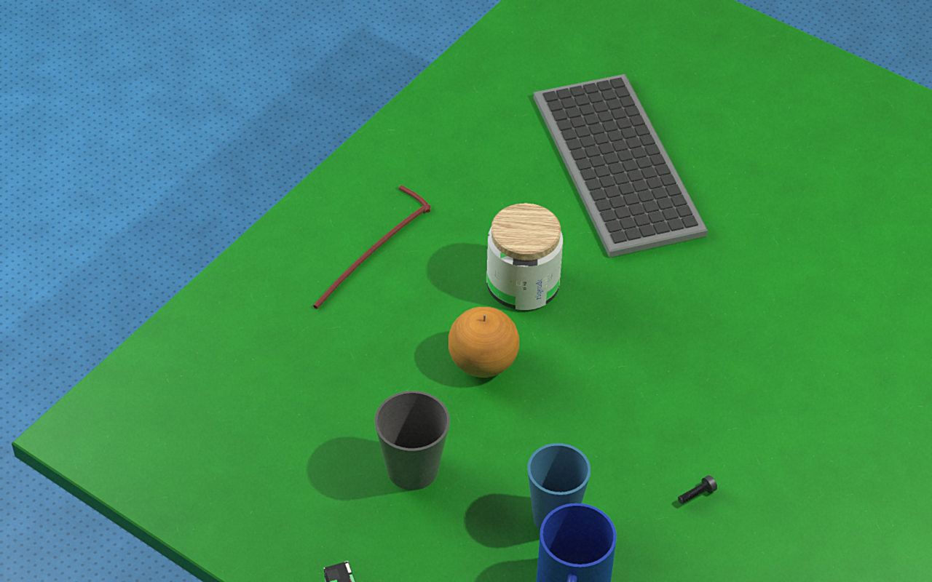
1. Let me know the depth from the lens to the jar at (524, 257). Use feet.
7.5 feet.
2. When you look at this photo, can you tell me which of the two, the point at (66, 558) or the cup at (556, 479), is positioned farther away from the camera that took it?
The point at (66, 558).
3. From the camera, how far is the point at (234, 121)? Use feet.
11.3 feet.
